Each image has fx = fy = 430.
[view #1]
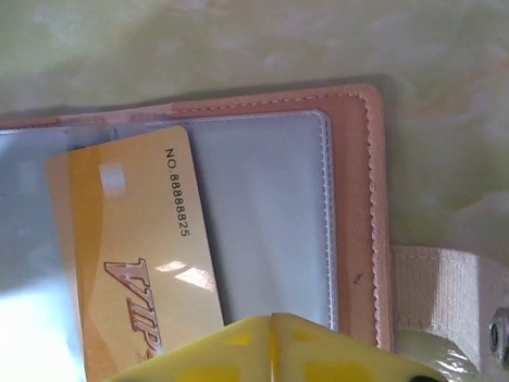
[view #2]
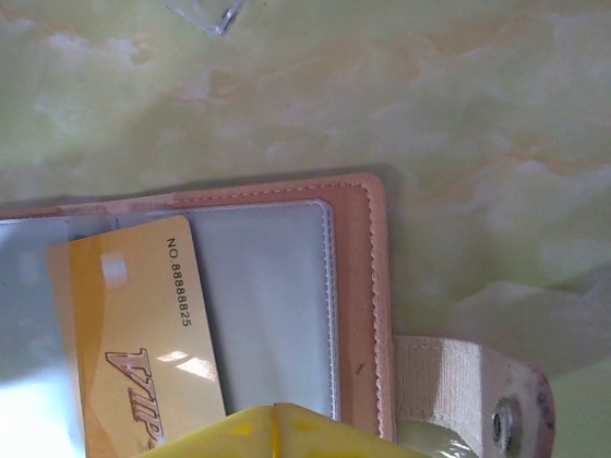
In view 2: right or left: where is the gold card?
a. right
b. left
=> b
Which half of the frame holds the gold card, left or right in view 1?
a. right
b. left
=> b
